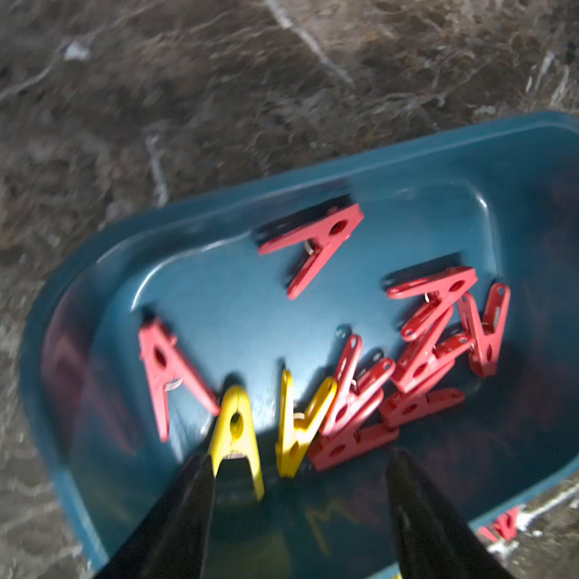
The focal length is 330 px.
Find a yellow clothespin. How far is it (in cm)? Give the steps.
Pixel: (236, 430)
Edge pixels: (208, 449), (256, 441)
Size in the image = √((256 - 208)² + (449 - 441)²) = 49 px
Real size ≈ 2.4 cm
Distance from the camera = focal length × real size / size in the image = 330 × 2.4 / 49 = 16.2 cm
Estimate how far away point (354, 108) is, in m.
0.17
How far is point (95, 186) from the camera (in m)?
0.15
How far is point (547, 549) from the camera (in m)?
0.27
